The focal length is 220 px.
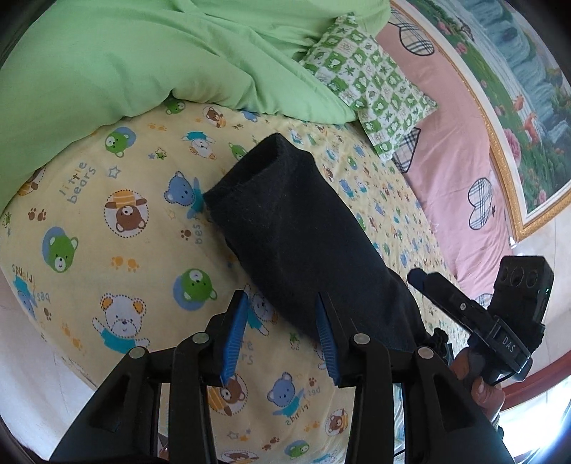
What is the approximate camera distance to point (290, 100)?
0.275m

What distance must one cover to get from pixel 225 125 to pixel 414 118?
52.6cm

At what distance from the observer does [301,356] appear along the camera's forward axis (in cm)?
15.5

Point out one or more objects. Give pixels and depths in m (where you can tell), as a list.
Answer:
- bed [107,228]: 0.096 m
- black pants [303,243]

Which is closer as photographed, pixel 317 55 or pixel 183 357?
pixel 183 357

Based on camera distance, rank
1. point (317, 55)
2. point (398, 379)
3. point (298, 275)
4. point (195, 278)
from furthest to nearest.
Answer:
point (317, 55) > point (298, 275) > point (195, 278) > point (398, 379)

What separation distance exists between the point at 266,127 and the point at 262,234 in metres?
0.186

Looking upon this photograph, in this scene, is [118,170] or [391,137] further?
[391,137]

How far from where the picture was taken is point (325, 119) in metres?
0.380

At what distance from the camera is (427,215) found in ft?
2.024

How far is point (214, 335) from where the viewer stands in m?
0.078

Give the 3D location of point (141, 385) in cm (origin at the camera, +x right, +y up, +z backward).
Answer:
(-4.5, -4.8, -4.8)

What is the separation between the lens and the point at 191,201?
14.3cm

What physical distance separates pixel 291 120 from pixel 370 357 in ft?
1.145

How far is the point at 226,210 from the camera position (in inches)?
5.17

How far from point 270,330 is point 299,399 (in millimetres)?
64

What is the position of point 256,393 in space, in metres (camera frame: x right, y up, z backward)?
(-0.017, -0.105, -0.120)

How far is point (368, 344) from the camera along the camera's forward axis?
0.071 m
